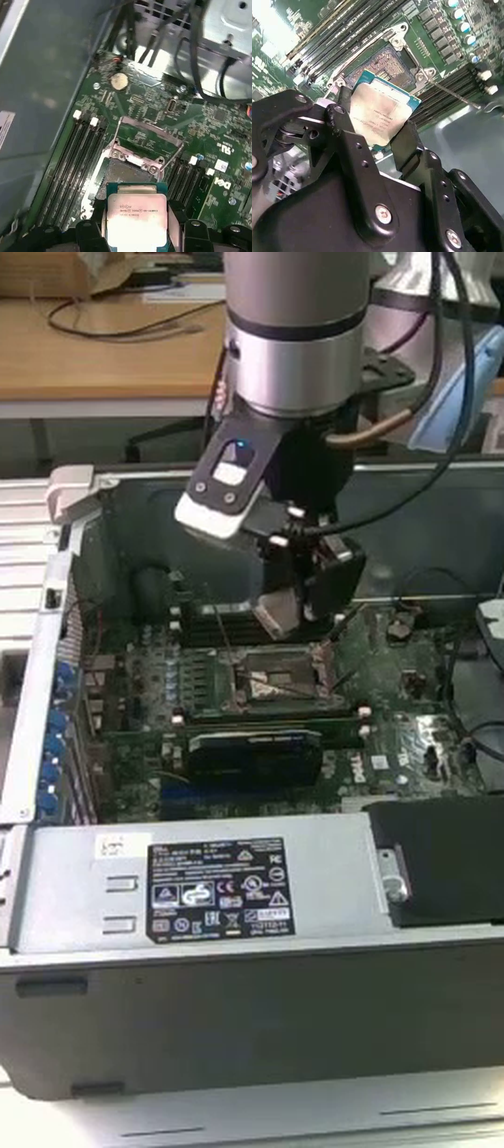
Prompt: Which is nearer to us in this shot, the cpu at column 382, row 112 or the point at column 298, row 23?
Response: the cpu at column 382, row 112

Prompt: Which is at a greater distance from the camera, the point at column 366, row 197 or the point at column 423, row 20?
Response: the point at column 423, row 20

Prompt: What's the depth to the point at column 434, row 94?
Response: 24.1 centimeters

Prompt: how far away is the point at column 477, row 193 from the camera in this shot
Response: 11.2 centimeters

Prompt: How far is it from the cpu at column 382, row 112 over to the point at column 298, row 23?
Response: 12.4 centimeters

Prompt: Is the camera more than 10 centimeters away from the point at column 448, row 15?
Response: yes

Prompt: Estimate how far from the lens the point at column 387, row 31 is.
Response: 19.8 centimeters

